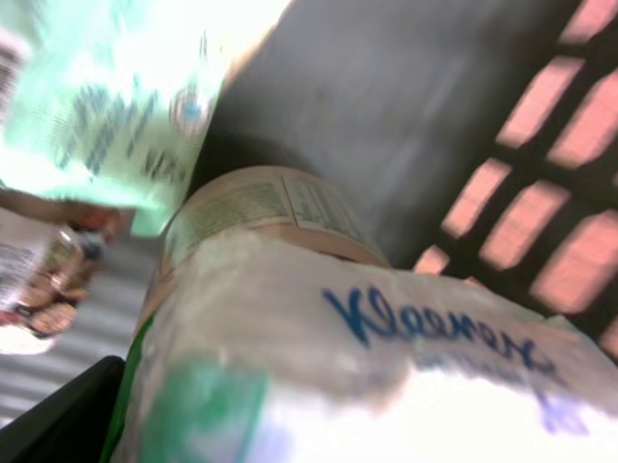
<question>Find the real distance, not the image one, between point (268, 73) and point (95, 281). Answer in a sentence.</question>
<answer>The segment joining point (268, 73) and point (95, 281) has a length of 107 millimeters.</answer>
<question>Which one is deeper in the image, point (392, 50) or point (574, 100)? Answer in a sentence.</question>
<answer>Of the pair point (574, 100) and point (392, 50), the one farther out is point (392, 50).</answer>
<question>Along the viewing direction, how far away is point (35, 121)? Answer in a sentence.</question>
<answer>Seen from the camera, point (35, 121) lies at a depth of 99 millimeters.</answer>
<question>So how far away from us is point (268, 73) in this picture? Answer in a sentence.</question>
<answer>From the lens, point (268, 73) is about 145 millimeters away.</answer>
